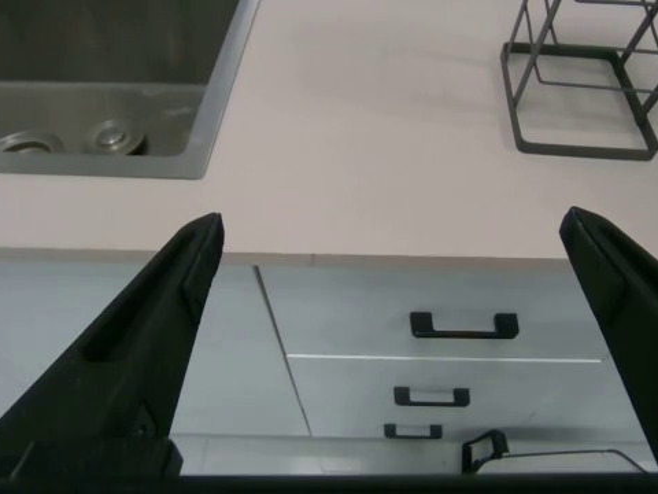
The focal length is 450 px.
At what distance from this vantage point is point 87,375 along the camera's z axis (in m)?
0.078

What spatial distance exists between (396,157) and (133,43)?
1.466 ft

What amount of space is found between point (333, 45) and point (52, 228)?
0.343 m

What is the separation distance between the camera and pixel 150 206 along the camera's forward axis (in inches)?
14.30

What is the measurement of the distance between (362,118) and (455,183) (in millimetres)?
116

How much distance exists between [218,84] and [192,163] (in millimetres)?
123

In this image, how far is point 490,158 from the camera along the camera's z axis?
1.253 ft

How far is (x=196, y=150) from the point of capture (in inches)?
15.81

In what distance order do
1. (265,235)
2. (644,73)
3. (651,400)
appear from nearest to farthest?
1. (651,400)
2. (265,235)
3. (644,73)

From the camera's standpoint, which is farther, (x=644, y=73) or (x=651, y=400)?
(x=644, y=73)

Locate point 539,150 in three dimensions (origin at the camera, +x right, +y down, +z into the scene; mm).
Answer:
(185, -85, 380)

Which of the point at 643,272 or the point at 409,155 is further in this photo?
the point at 409,155

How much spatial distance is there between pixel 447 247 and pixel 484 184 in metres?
0.077

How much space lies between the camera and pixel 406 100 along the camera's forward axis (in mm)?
441

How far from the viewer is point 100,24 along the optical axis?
0.622 m

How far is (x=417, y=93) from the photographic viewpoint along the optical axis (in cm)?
44.7

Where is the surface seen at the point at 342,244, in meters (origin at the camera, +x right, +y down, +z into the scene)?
(0.010, -0.002, 0.329)

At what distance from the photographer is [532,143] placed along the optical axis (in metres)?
0.382

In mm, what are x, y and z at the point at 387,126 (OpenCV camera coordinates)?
(55, -112, 415)

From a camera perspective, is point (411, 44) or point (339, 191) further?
point (411, 44)

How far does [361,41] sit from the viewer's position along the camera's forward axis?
0.515 meters

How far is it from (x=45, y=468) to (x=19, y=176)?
406mm

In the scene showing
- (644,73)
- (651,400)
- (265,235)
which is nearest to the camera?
(651,400)
